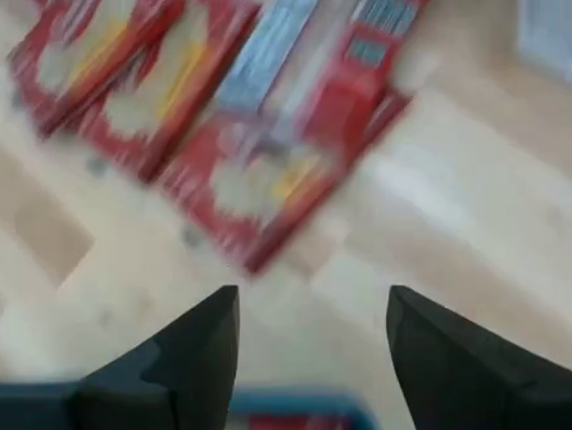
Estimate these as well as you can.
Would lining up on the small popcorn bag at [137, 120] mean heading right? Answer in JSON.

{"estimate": false}

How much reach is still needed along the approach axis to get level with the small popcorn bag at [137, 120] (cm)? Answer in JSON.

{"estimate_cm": 21.4}

